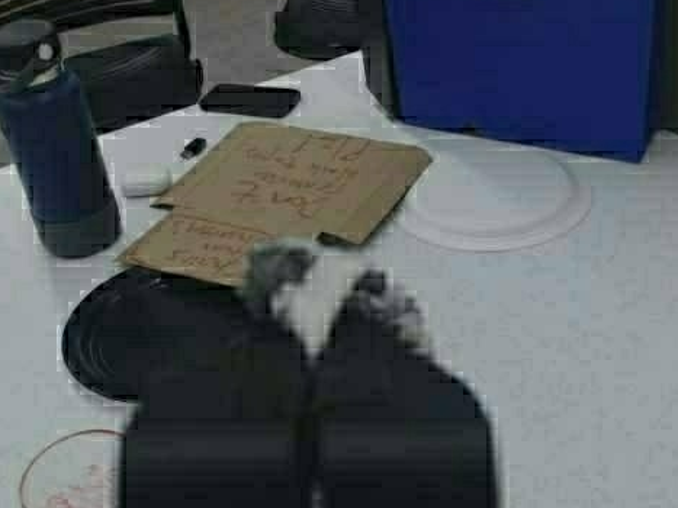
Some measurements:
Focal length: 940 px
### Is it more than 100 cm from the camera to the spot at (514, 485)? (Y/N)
N.

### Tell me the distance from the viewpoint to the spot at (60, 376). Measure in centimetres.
84.2 cm.

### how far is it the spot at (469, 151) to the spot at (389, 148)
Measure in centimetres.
9.1 cm.

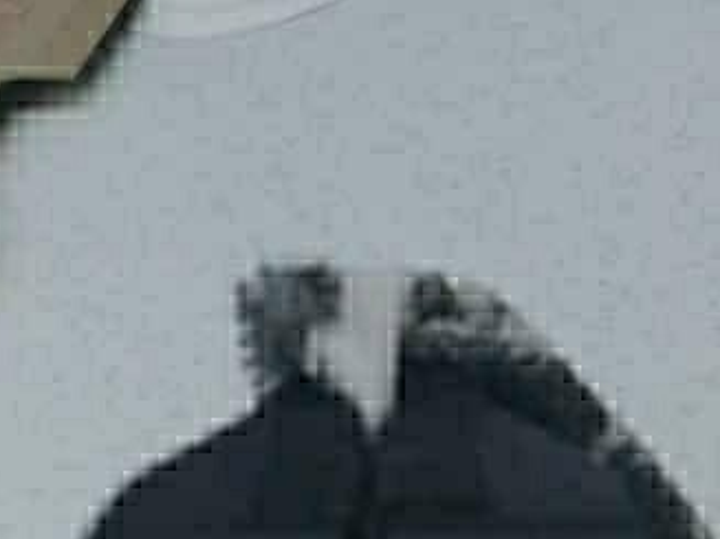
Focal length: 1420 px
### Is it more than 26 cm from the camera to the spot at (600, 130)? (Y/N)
Y.

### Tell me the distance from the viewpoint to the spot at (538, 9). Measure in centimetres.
65.8 cm.

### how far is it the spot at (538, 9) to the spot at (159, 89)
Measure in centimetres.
19.7 cm.

